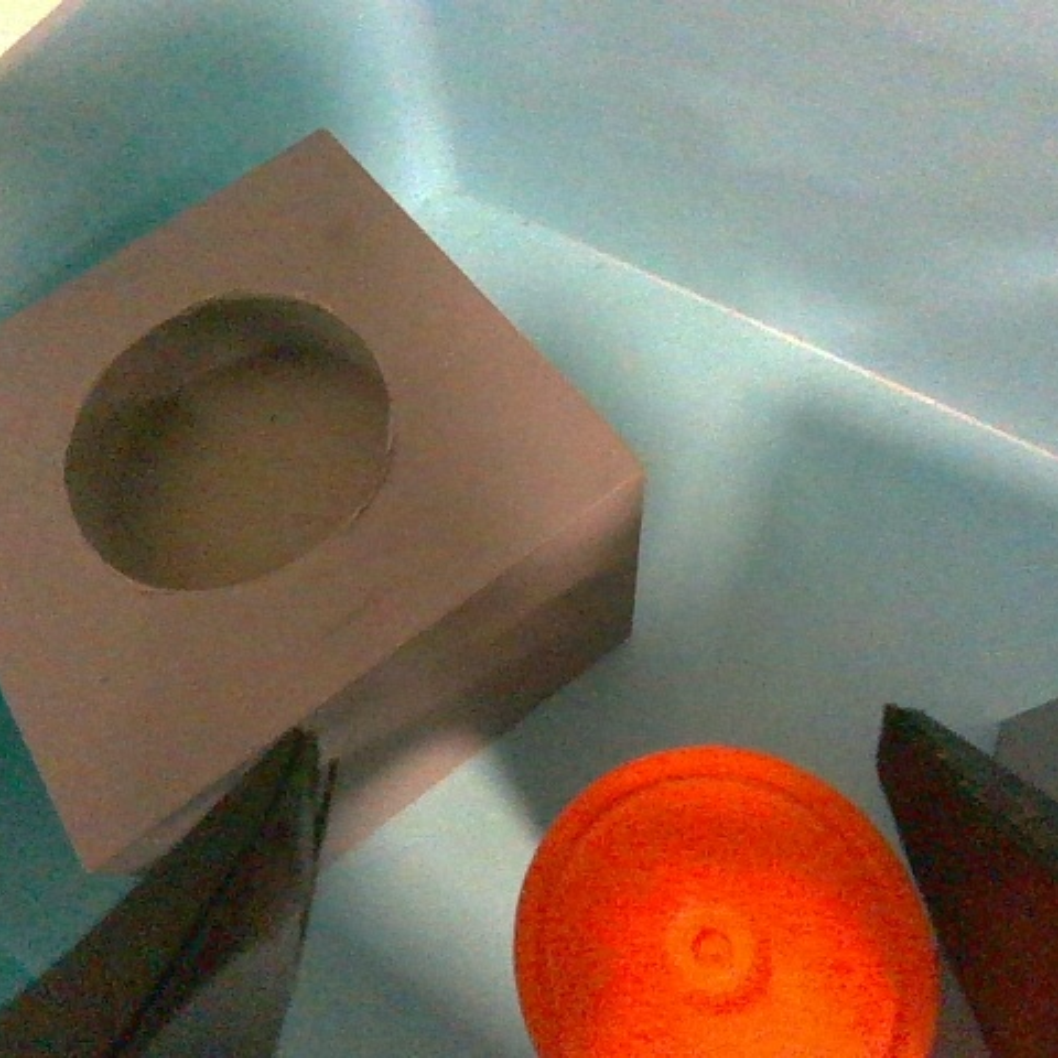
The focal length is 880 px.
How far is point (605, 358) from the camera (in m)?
0.223
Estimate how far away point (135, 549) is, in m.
0.127
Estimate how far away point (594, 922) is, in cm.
9.1
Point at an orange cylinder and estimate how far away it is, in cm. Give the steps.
Location: (717, 904)
Endpoints: (519, 902), (920, 902)
Span in pixels = 920 - 519 = 401 px
True span ~ 4.2 cm
Depth = focal length * true span / span in pixels = 880 * 4.2 / 401 = 9.2 cm
